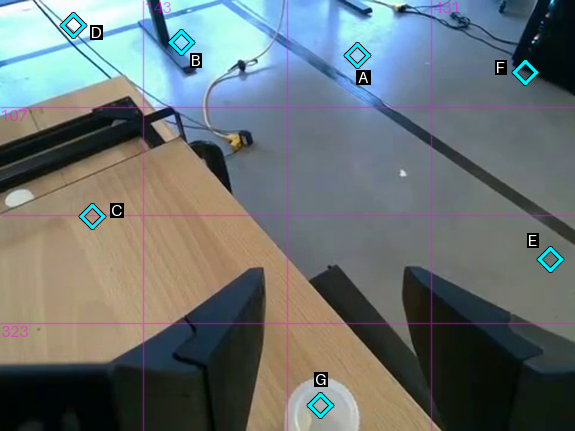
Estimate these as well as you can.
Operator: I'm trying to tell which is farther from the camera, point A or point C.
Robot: point A
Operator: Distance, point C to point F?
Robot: 9.0ft
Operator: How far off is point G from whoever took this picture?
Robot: 0.5ft
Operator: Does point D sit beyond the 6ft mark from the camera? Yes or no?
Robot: yes
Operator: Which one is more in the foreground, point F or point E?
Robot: point E
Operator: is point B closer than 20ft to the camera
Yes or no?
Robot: yes
